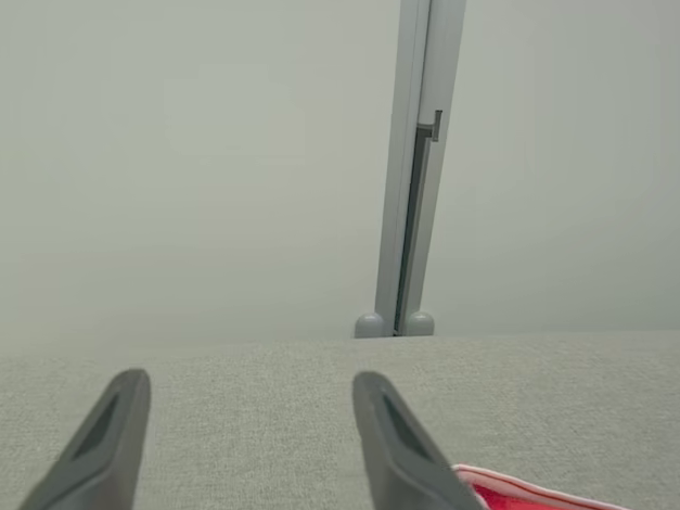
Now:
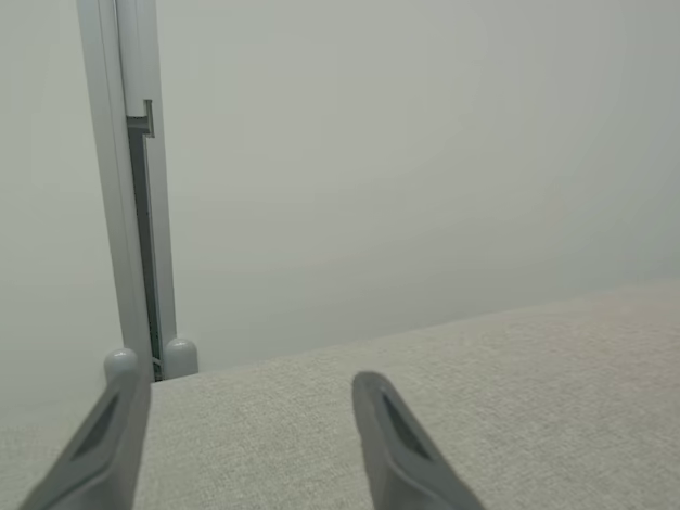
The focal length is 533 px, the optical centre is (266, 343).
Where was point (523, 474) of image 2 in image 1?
out of view
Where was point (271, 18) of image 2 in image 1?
[560, 43]
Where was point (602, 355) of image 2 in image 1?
out of view
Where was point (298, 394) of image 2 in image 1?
[550, 355]
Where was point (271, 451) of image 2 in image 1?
[530, 386]
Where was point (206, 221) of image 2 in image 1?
[465, 214]
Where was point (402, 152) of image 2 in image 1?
[669, 166]
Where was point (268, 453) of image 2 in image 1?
[528, 386]
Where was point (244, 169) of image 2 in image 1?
[509, 172]
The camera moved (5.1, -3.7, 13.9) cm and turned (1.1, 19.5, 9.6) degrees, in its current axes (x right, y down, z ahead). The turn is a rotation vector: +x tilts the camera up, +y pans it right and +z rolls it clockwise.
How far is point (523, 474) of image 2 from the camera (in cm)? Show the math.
Same point in image 1: out of view, so can't triangulate
Depth by eye ≈ 24.6 cm
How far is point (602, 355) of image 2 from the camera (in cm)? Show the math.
Same point in image 1: out of view, so can't triangulate
Depth by eye ≈ 35.1 cm
